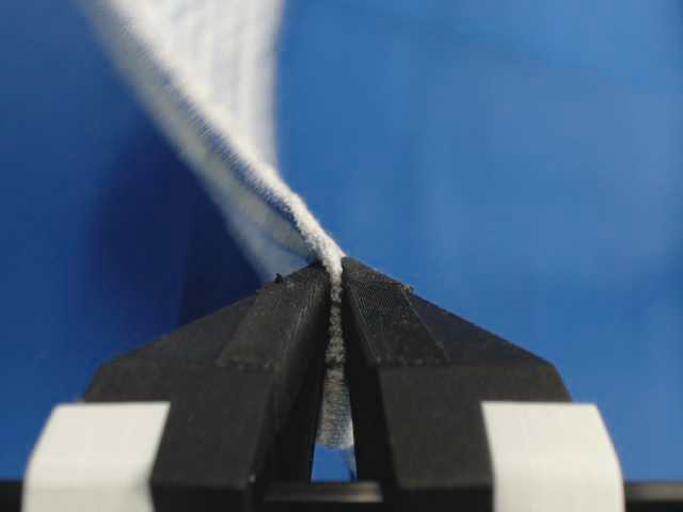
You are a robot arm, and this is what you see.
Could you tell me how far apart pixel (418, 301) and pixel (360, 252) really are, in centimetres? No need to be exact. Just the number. 19
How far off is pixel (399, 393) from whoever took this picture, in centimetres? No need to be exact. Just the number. 9
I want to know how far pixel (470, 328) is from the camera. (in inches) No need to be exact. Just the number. 4
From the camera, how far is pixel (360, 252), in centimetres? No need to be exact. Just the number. 32
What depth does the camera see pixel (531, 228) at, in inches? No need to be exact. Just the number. 14
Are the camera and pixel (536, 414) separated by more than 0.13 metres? no
